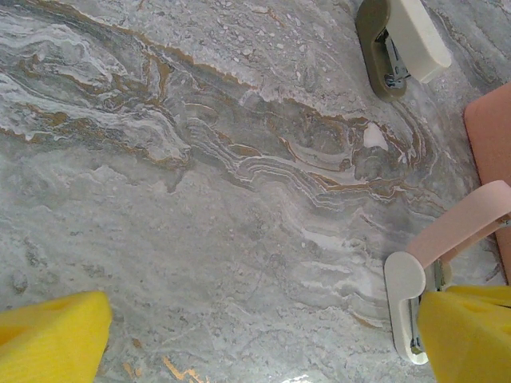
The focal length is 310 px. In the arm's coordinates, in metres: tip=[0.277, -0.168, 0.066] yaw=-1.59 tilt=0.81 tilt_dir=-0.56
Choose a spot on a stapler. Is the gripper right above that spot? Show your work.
Stapler: at (402, 43)
Going straight down, the gripper lands at: (208, 294)
Gap right in the image ≈ 0.104 m
Gap up in the image ≈ 0.142 m
Image right, in the arm's axes = (cos(yaw), sin(yaw)) = (cos(-1.59), sin(-1.59)) = (-0.019, -1.000)
Image up, in the arm's axes = (-sin(yaw), cos(yaw)) = (1.000, -0.019)
Move = gap right · image right + gap up · image up = 0.104 · (-0.019, -1.000) + 0.142 · (1.000, -0.019) = (0.140, -0.107) m
Goal = tip + move = (0.277, -0.168) + (0.140, -0.107) = (0.417, -0.275) m
Distance to move = √(0.140² + (-0.107)²) = 0.176 m
Lined up (within 0.02 m)? 0.176 ≥ 0.02, so no
